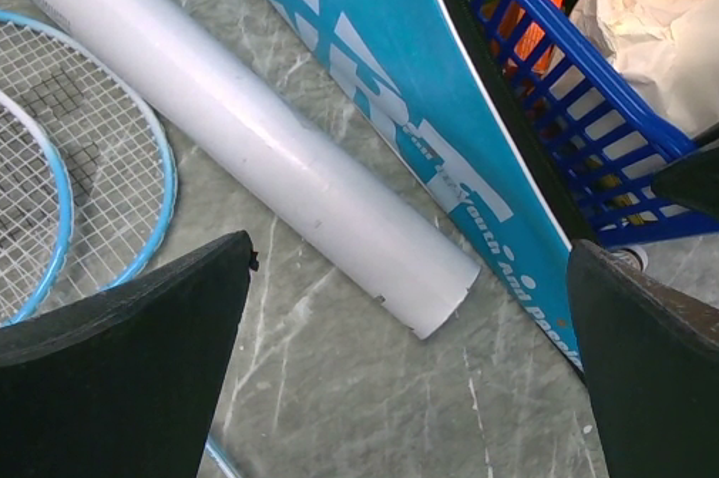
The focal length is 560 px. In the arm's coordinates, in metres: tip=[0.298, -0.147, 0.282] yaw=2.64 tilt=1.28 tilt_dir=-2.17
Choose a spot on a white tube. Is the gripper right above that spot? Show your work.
White tube: at (392, 252)
Spot straight below the gripper: (305, 343)
Gap right in the image ≈ 0.044 m
Gap up in the image ≈ 0.053 m
Image right, in the arm's axes = (cos(yaw), sin(yaw)) = (cos(2.64), sin(2.64)) = (-0.877, 0.481)
Image up, in the arm's axes = (-sin(yaw), cos(yaw)) = (-0.481, -0.877)
Move = gap right * image right + gap up * image up = 0.044 * (-0.877, 0.481) + 0.053 * (-0.481, -0.877) = (-0.064, -0.025) m
New position = tip + move = (0.298, -0.147) + (-0.064, -0.025) = (0.234, -0.172) m
Length of the move = sqrt((-0.064)^2 + (-0.025)^2) = 0.069 m
Lined up (within 0.02 m)? 0.069 >= 0.02, so no
